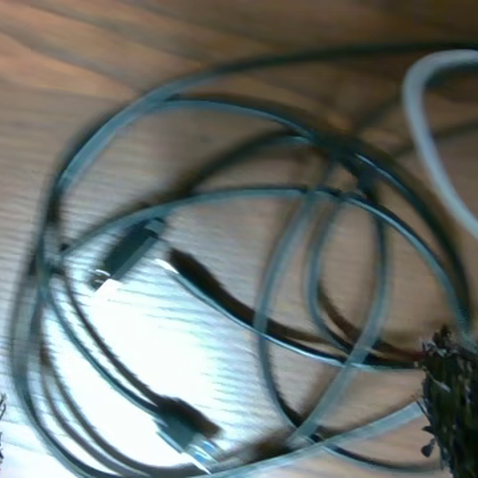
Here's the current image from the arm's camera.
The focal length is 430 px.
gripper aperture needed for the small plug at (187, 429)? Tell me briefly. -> Around 2.0 cm, I'd say.
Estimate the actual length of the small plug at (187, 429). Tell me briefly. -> Around 3.7 cm long.
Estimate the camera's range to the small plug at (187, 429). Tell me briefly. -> That's 20.1 cm.
